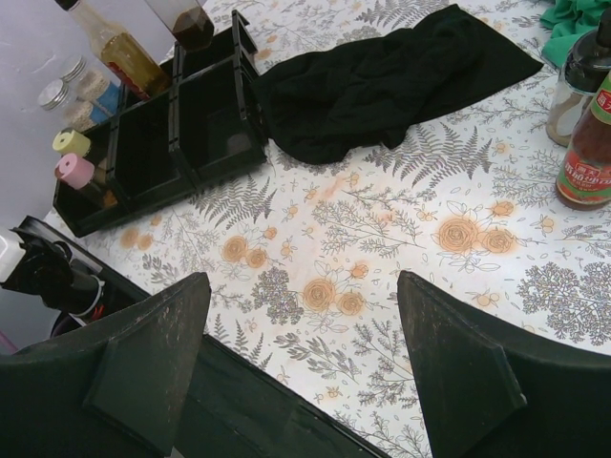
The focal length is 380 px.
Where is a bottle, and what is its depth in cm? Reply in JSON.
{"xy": [113, 45], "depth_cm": 58.0}
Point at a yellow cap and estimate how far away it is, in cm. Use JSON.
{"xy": [69, 140], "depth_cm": 60.0}
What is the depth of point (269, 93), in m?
0.553
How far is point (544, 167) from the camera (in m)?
0.410
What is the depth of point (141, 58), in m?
0.619
